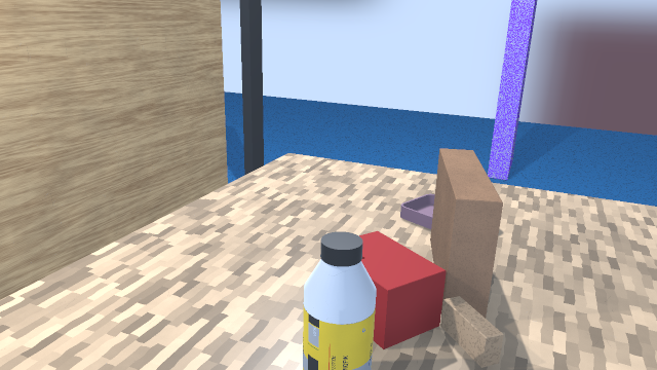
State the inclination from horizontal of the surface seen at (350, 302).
62°
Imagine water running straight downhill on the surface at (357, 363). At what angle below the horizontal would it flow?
90°
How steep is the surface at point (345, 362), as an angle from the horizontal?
90°
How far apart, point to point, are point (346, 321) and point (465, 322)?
14.2 centimetres
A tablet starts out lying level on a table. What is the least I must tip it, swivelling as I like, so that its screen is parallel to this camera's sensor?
71°
